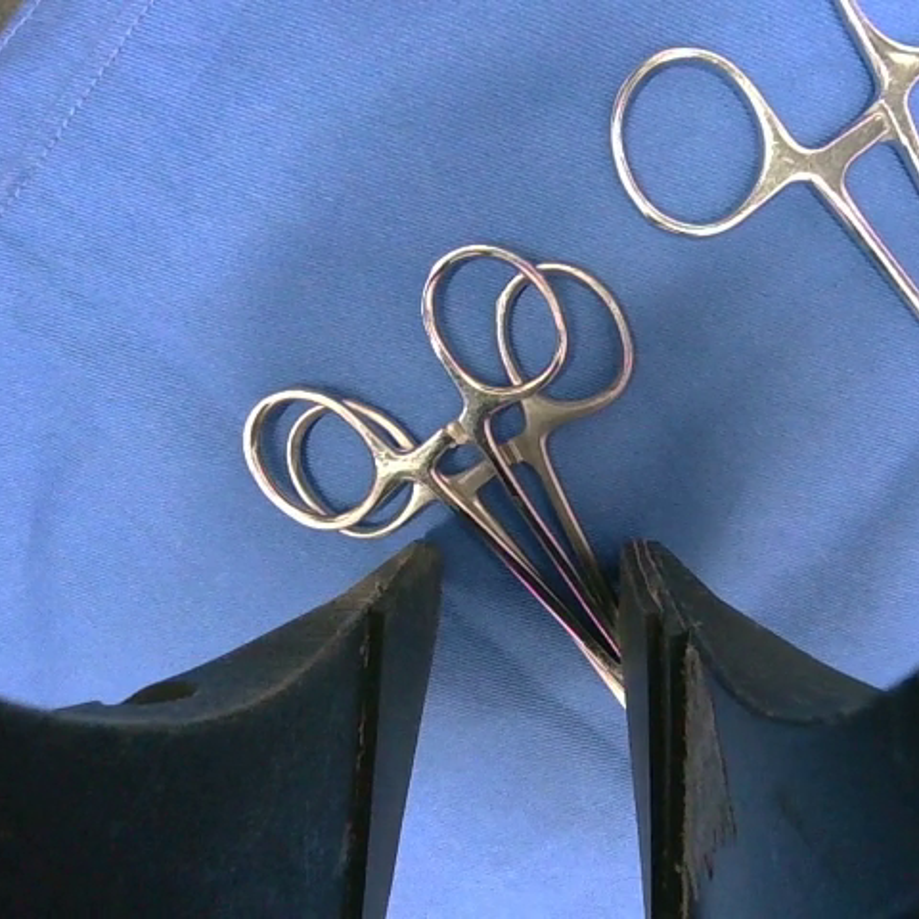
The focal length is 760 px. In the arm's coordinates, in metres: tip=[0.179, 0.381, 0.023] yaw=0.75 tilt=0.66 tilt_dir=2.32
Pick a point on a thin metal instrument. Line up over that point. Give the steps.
Thin metal instrument: at (900, 66)
Where the gripper would land: (527, 551)
Error right in the picture ≈ 0.062 m
Error up in the picture ≈ 0.087 m
Picture right, in the arm's axes = (cos(yaw), sin(yaw)) = (cos(0.75), sin(0.75)) = (0.732, 0.682)
Picture up, in the arm's axes = (-sin(yaw), cos(yaw)) = (-0.682, 0.732)
Move = error right × picture right + error up × picture up = 0.062 × (0.732, 0.682) + 0.087 × (-0.682, 0.732) = (-0.014, 0.106) m
New position = tip + move = (0.179, 0.381) + (-0.014, 0.106) = (0.165, 0.487) m
Distance to move = √((-0.014)² + 0.106²) = 0.107 m
Lined up before moving (within 0.02 m)? 0.107 ≥ 0.02, so no
